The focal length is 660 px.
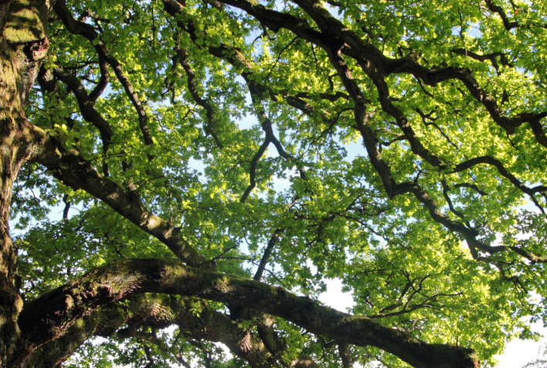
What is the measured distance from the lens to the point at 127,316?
7.37 metres

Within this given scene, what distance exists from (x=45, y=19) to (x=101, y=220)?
398 centimetres

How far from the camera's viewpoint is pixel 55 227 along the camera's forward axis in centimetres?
1217

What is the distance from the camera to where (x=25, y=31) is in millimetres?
8112

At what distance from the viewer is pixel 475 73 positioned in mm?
9139

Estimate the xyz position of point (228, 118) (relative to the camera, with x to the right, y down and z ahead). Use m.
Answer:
(-0.88, -1.28, 13.47)

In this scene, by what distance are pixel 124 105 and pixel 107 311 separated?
21.5 feet

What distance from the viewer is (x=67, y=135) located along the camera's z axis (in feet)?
27.6

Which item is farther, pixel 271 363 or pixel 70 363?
pixel 70 363

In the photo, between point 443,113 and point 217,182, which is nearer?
point 443,113

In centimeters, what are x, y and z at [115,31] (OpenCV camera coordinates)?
(-257, -248, 1124)

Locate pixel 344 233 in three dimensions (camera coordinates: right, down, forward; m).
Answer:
(1.21, 0.85, 11.19)

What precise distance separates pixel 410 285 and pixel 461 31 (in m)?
4.30

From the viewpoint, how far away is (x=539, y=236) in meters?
10.2

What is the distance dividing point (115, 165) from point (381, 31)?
4254 millimetres

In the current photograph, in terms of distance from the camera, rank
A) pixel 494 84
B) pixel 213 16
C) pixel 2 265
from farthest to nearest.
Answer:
1. pixel 213 16
2. pixel 494 84
3. pixel 2 265

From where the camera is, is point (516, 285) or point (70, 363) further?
point (70, 363)

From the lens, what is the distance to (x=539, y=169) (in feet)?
30.0

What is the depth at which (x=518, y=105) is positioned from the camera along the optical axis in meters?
9.67

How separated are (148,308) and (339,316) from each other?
7.34 ft

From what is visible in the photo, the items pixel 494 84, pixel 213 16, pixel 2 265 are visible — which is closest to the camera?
pixel 2 265

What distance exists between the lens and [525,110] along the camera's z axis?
30.9 feet

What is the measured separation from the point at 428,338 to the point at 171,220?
497cm
